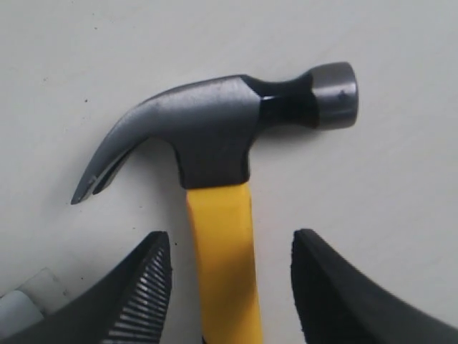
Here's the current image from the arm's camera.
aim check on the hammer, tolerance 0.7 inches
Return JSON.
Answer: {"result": false}
